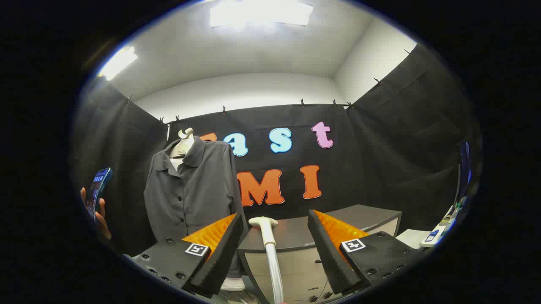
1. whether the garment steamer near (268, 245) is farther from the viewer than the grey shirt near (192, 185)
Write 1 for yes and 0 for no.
0
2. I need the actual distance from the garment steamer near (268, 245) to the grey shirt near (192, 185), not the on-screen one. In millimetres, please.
345 mm
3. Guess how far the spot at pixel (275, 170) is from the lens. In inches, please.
43.6 in
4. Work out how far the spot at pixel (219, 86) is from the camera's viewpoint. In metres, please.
2.102 m
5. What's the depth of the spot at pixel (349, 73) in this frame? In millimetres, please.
1790 mm
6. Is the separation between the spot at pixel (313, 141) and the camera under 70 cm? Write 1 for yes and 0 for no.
0
